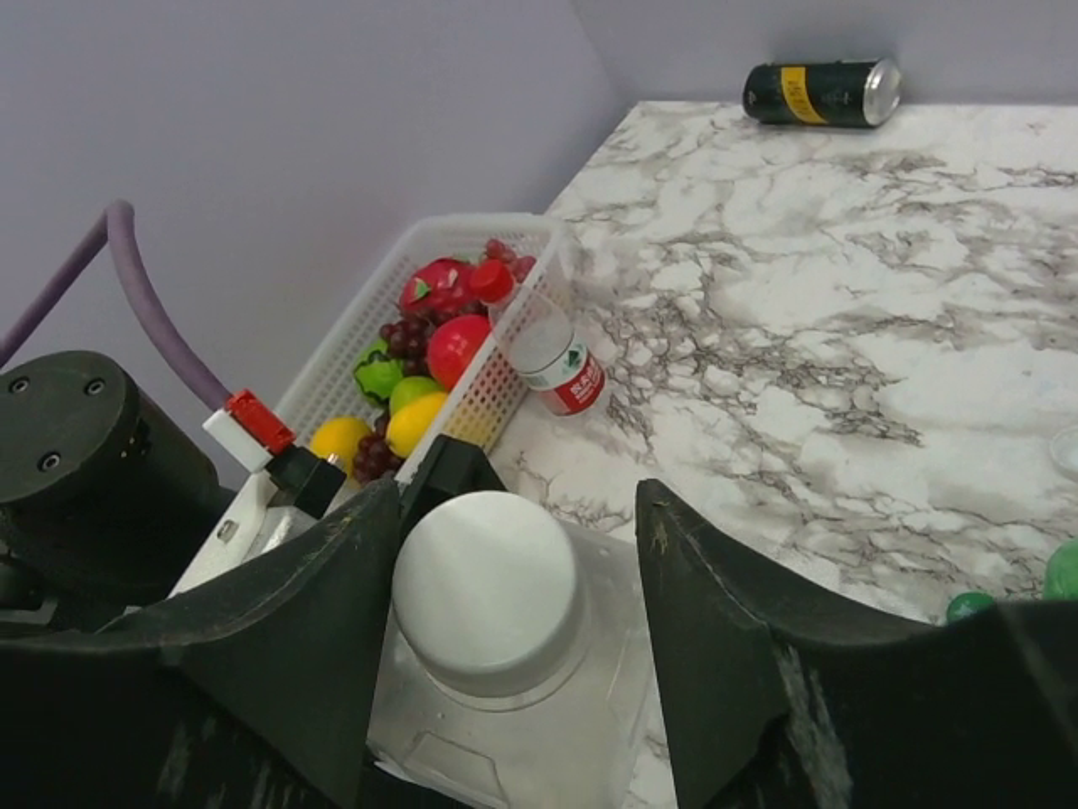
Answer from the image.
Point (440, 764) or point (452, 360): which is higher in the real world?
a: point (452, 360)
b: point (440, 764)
b
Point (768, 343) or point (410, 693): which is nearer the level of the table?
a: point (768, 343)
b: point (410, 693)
a
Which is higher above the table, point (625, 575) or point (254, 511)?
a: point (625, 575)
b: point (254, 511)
b
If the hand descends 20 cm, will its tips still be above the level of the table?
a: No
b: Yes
b
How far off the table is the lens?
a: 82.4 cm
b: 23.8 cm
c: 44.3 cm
c
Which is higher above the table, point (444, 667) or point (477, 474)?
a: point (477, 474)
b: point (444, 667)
b
